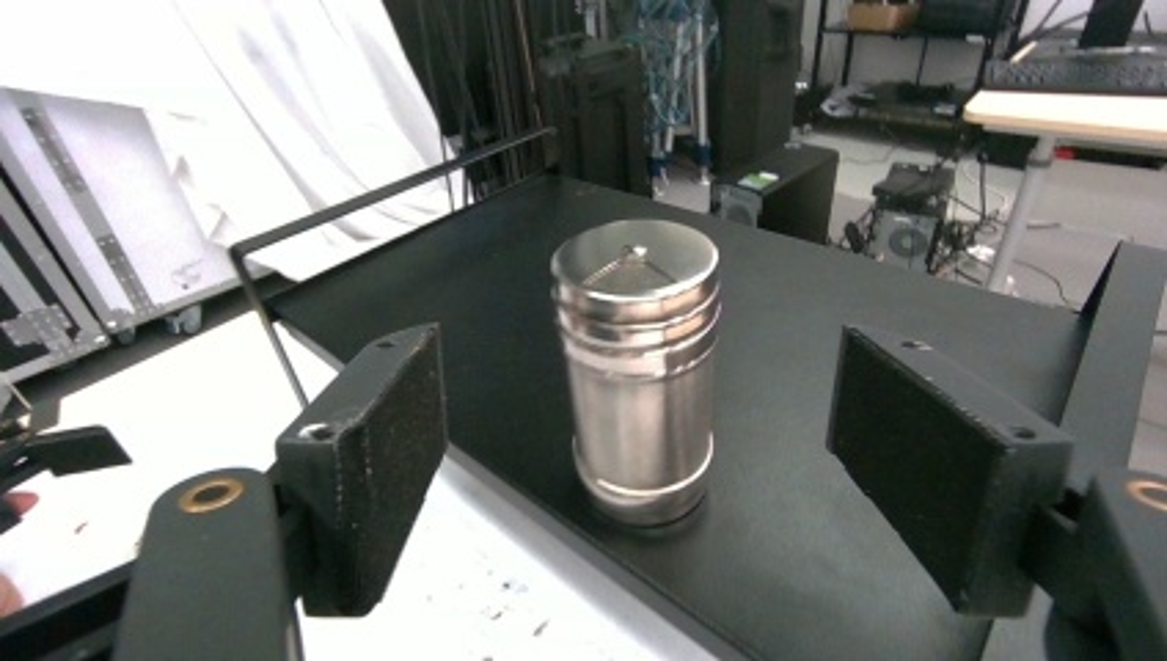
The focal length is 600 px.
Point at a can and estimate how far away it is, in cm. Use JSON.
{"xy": [634, 375], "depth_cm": 14.3}
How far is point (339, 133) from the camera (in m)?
1.766
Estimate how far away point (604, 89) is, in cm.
194.2
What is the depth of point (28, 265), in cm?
147.4
